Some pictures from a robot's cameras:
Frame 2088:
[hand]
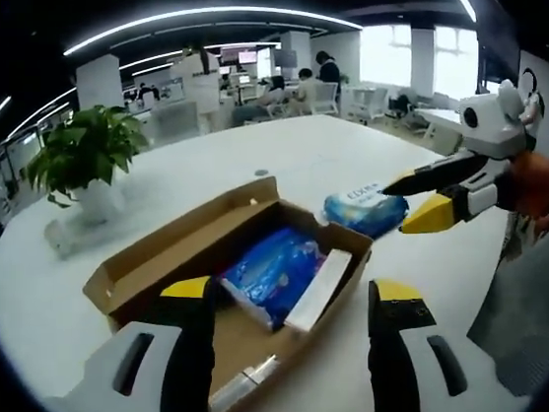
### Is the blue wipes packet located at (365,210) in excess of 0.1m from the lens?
Yes.

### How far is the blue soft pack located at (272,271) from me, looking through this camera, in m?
Roughly 0.237m.

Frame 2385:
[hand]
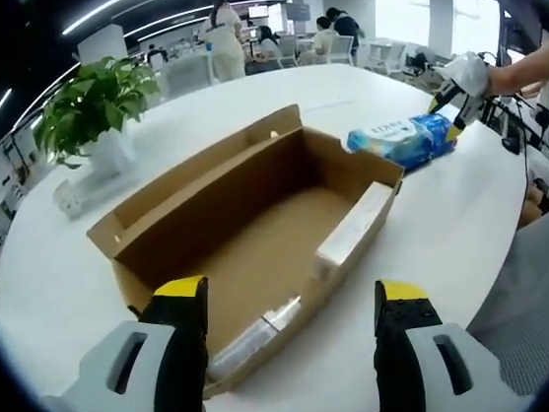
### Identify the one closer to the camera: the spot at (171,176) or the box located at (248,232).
The box located at (248,232).

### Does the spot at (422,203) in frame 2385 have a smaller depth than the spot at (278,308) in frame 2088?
No.

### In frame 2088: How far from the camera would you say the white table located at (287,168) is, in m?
Roughly 0.602m.

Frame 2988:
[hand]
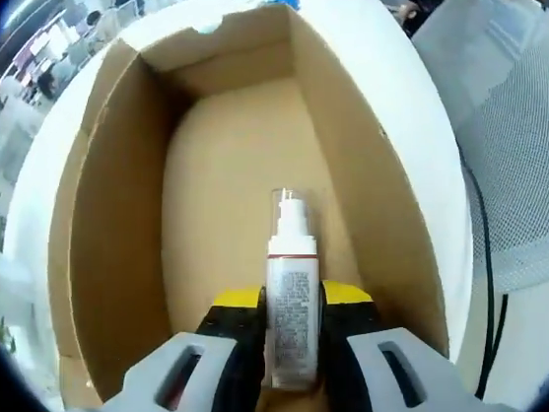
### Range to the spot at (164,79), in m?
Roughly 0.165m.

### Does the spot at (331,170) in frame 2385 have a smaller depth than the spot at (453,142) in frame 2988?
No.

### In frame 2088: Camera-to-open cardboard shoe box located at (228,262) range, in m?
Roughly 0.273m.

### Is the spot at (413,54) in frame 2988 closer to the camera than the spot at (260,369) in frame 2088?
No.

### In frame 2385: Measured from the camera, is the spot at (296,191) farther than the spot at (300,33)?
No.

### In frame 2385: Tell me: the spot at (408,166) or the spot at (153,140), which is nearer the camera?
The spot at (408,166).

